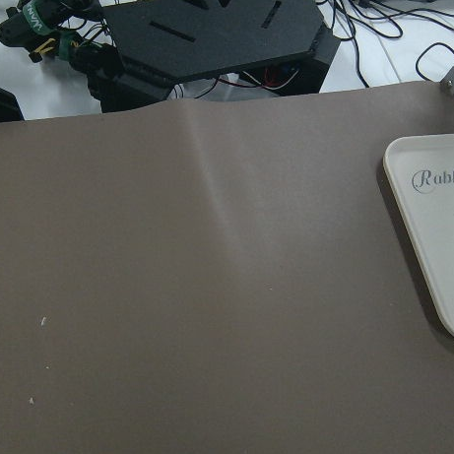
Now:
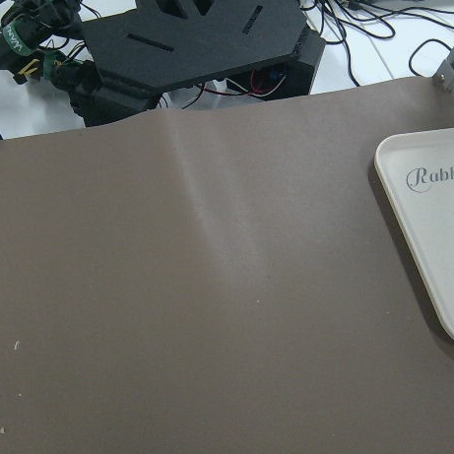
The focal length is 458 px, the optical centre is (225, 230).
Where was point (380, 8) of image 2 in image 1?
[389, 7]
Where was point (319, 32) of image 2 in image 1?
[331, 28]
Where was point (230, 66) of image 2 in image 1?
[250, 60]
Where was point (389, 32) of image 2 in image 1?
[397, 33]
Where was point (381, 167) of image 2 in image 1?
[389, 168]
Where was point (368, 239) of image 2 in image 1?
[375, 236]
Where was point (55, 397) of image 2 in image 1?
[79, 371]
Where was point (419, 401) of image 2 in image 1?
[415, 388]
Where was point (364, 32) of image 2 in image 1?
[373, 31]
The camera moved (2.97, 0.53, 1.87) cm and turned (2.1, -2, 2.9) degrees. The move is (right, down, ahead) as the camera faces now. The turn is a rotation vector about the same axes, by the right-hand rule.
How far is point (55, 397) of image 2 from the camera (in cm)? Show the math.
Match in image 1: (79, 371)
Lens distortion: small
Corrected for the turn = (79, 371) rotated by (-2.1, 2, -2.9) degrees = (102, 395)
Parallax in x = 102 - 55 = 47 px
Pixels from centre = 102 - 225 = -123 px
Depth = (focal length × move right - pixels from centre × move ahead) / parallax = (458 × 2.97 - (-123) × 1.87) / 47 = (1360.26 - (-230.01)) / 47 = 1590.27 / 47 = 33.8 cm
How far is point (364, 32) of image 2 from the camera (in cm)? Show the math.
Match in image 1: (373, 31)
Lens distortion: small
Corrected for the turn = (373, 31) rotated by (-2.1, 2, -2.9) degrees = (379, 41)
Parallax in x = 379 - 364 = 15 px
Pixels from centre = 379 - 225 = 154 px
Depth = (focal length × move right - pixels from centre × move ahead) / parallax = (458 × 2.97 - 154 × 1.87) / 15 = (1360.26 - 287.98) / 15 = 1072.28 / 15 = 71.5 cm
